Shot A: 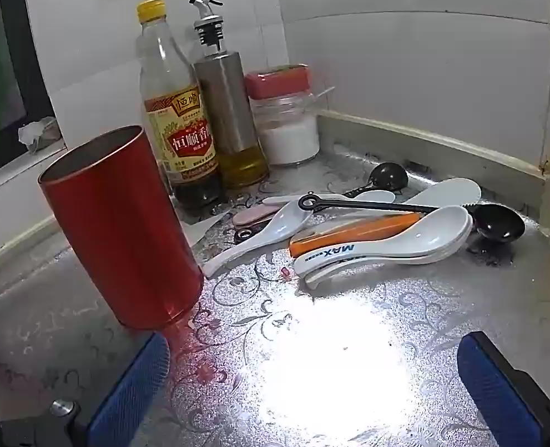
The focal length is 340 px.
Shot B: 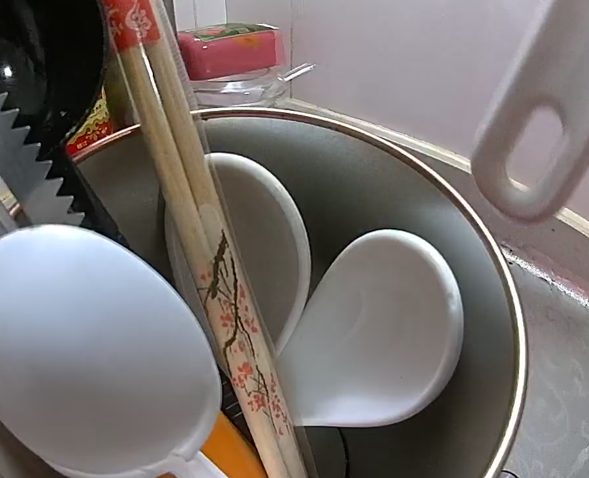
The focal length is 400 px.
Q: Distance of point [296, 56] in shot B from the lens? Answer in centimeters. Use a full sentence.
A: The distance from the camera to point [296, 56] in shot B comes out to 32.9 centimetres.
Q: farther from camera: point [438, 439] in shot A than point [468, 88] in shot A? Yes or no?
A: No.
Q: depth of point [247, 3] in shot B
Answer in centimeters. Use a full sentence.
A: From where the picture was taken, point [247, 3] in shot B is about 32.1 centimetres away.
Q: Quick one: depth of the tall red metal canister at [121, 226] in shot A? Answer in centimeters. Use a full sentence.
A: The tall red metal canister at [121, 226] in shot A appears at a camera distance of 20.7 centimetres.
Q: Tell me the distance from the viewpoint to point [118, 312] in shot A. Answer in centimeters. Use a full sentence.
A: The distance from the camera to point [118, 312] in shot A is 24.5 centimetres.
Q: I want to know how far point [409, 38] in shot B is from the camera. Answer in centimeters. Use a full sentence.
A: Seen from the camera, point [409, 38] in shot B lies at a depth of 26.5 centimetres.
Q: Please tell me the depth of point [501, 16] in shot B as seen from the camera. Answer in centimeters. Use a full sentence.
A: Seen from the camera, point [501, 16] in shot B lies at a depth of 21.5 centimetres.
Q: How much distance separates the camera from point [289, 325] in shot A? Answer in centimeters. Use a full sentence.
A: Looking through the camera, point [289, 325] in shot A is about 23.0 centimetres away.
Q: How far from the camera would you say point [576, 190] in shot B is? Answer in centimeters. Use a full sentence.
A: From the lens, point [576, 190] in shot B is about 24.2 centimetres away.
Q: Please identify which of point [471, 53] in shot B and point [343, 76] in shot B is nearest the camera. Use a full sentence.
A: The nearer to the camera, of point [471, 53] in shot B and point [343, 76] in shot B, is point [471, 53] in shot B.
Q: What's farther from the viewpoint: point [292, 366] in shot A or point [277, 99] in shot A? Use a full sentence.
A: Of point [292, 366] in shot A and point [277, 99] in shot A, the one farther from the camera is point [277, 99] in shot A.
